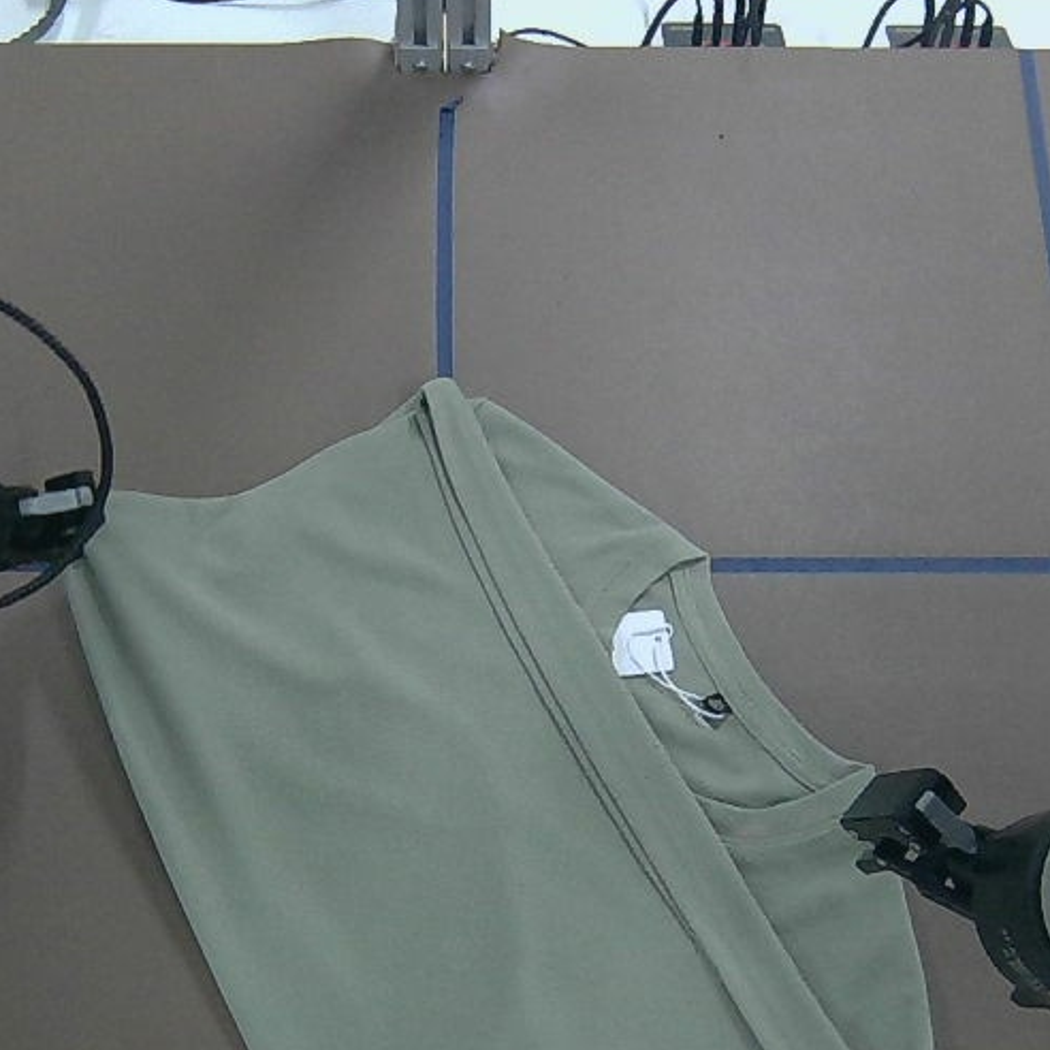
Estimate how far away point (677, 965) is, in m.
0.805
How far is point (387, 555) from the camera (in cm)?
89.2
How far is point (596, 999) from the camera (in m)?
0.798
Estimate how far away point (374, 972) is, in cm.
79.5
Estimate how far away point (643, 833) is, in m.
0.829
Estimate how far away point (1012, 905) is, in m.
0.534
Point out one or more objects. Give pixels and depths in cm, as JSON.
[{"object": "aluminium frame post", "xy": [442, 24], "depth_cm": 99.1}]
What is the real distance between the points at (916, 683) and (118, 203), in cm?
60.1
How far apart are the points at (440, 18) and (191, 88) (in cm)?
18.0
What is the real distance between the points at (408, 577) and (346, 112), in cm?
36.6
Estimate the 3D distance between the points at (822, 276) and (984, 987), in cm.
47.1
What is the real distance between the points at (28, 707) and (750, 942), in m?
0.431
